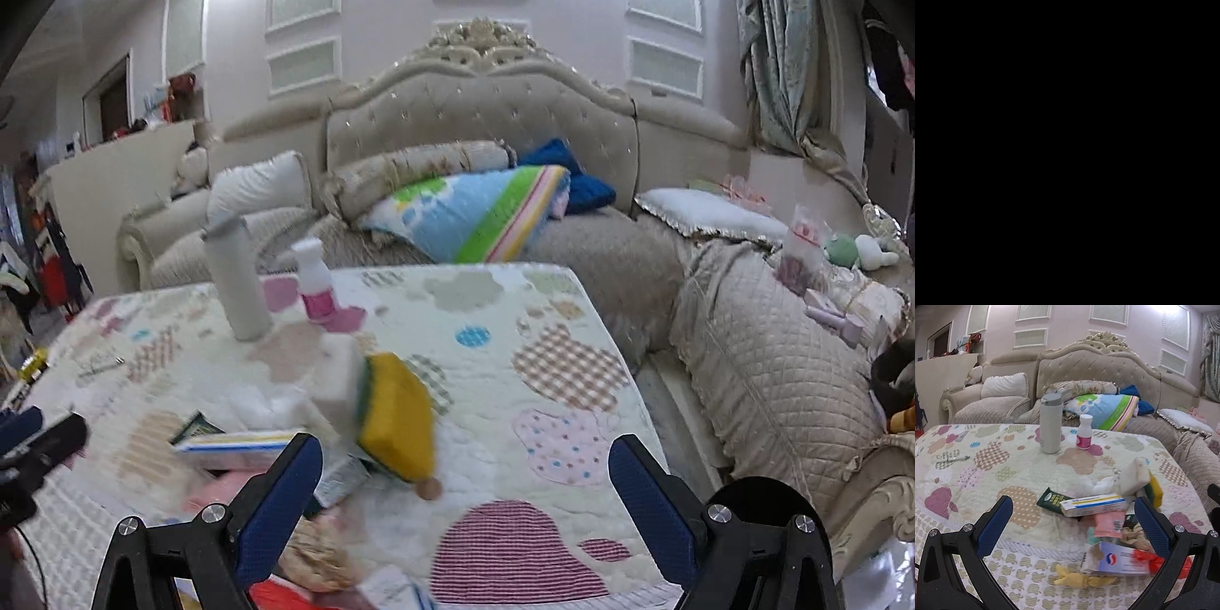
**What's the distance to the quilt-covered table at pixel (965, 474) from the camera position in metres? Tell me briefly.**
0.33 m.

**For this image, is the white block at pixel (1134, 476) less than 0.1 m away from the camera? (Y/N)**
N.

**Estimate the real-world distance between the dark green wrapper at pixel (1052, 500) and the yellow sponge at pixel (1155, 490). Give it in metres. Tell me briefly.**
Approximately 0.22 m.

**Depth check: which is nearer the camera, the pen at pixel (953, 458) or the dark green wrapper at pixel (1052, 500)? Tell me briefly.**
Going with the dark green wrapper.

